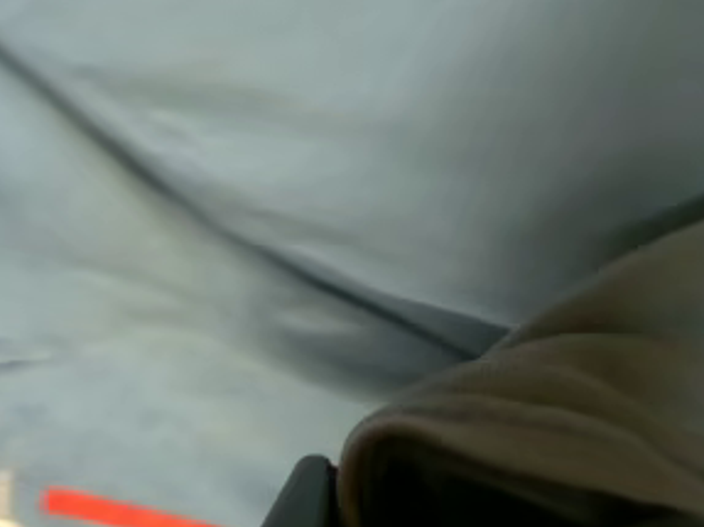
**Question:** Is the spot at column 42, row 290 less than 36 cm out from the lens? Reply YES or NO.
**Answer:** YES.

**Question:** camera to the spot at column 405, row 226 distance pls
**Answer:** Approx. 19.2 cm.

**Question:** Tell me how far into the scene the spot at column 501, row 104 sits, measured from the camera.
**Answer:** Approx. 17.8 cm.

**Question:** What's the distance from my viewpoint to the spot at column 84, row 30?
**Answer:** Approx. 20.9 cm.

**Question:** Length of the straight line joining the spot at column 40, row 476 and the spot at column 501, row 104?
**Answer:** Approx. 17.5 cm.

**Question:** Guess how far the spot at column 185, row 185 is from the lens.
**Answer:** Approx. 20.9 cm.

